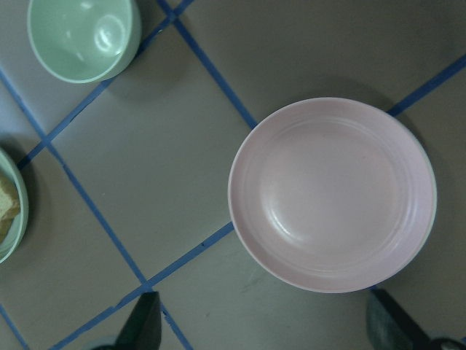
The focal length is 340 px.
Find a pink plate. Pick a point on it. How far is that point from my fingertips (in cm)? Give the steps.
Where the fingertips would meet: at (261, 297), depth ≈ 16.0 cm
Pink plate: at (332, 191), depth ≈ 35.9 cm
Ahead = object depth - fingertip depth = 35.9 - 16.0 = 19.9 cm
Right of the fingertips ≈ 9.1 cm
Down from the fingertips ≈ -4.0 cm
Total distance = sqrt(ahead^2 + right^2 + down^2) = sqrt(19.9^2 + 9.1^2 + (-4.0)^2) = 22.2 cm
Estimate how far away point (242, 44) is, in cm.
37.8
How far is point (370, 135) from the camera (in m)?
0.339
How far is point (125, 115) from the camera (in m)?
0.433
